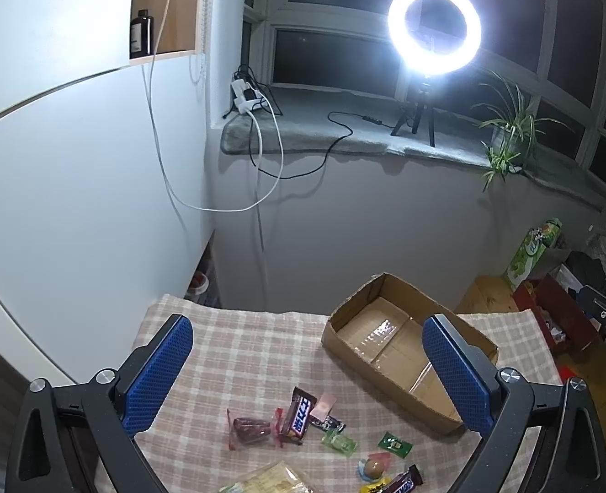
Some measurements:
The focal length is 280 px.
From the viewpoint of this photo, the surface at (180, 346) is 95 millimetres away.
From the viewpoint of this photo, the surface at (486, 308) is 848 millimetres away.
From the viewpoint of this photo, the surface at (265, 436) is 311 millimetres away.
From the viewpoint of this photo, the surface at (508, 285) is 896 millimetres away.
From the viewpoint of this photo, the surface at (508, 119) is 638 millimetres away.
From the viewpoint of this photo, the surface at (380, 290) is 507 millimetres away.
